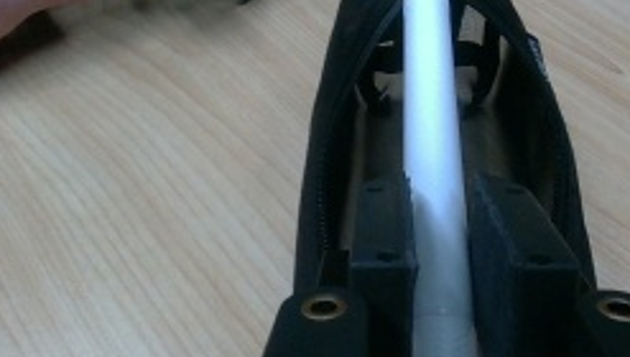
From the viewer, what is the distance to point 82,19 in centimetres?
31.7

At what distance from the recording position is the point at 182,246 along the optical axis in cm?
22.2

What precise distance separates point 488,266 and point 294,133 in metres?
0.172

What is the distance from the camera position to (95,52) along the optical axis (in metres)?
0.299

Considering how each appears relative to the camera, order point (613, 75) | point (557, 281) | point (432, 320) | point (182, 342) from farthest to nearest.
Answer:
point (613, 75) → point (182, 342) → point (432, 320) → point (557, 281)

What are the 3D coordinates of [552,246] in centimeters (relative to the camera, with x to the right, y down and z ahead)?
(3.4, 1.0, 7.6)

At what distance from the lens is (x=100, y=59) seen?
29.5 centimetres

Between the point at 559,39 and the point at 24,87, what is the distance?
26.4cm

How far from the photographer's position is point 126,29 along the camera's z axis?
0.308 meters

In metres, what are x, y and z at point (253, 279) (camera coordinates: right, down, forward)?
(-0.022, 0.038, 0.210)

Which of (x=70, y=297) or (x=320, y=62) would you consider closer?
(x=70, y=297)

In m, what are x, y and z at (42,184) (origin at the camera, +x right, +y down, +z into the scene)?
(-0.114, 0.003, 0.249)

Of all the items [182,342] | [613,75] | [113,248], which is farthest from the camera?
[613,75]

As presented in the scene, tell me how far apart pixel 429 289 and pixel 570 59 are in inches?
8.08

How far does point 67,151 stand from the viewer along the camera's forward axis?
0.852ft

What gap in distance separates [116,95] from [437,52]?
17.4 centimetres

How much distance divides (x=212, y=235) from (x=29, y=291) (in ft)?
0.227

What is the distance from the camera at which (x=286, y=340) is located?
6.7 centimetres

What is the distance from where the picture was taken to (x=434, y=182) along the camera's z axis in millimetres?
120

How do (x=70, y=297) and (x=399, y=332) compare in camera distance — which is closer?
(x=399, y=332)

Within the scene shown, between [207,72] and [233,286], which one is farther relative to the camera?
[207,72]

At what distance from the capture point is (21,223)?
0.239m

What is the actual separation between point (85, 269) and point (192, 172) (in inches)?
2.20
